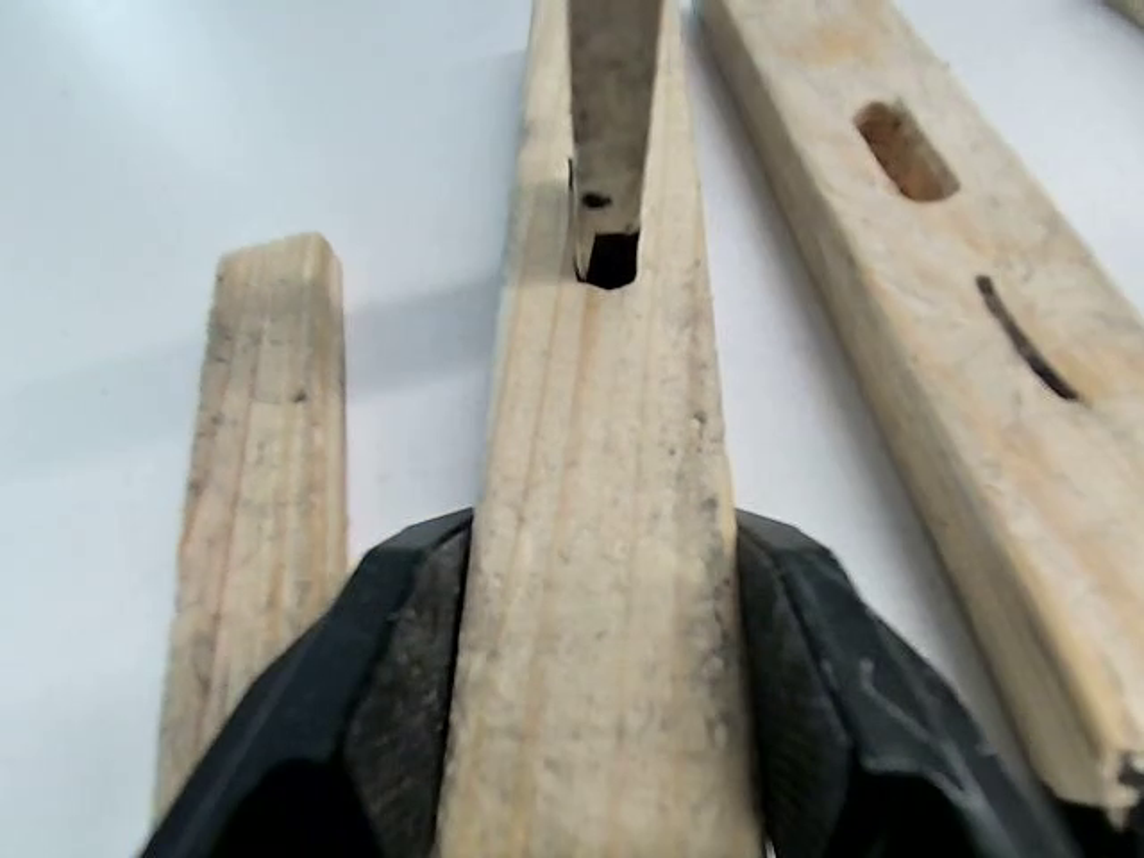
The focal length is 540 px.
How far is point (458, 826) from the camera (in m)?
0.07
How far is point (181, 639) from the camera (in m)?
0.09
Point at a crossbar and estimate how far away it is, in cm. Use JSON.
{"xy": [615, 70], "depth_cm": 6.4}
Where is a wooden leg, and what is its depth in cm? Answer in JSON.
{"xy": [599, 447], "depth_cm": 8.7}
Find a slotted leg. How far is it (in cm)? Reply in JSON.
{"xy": [928, 288], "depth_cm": 9.8}
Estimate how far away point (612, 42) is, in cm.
6.1
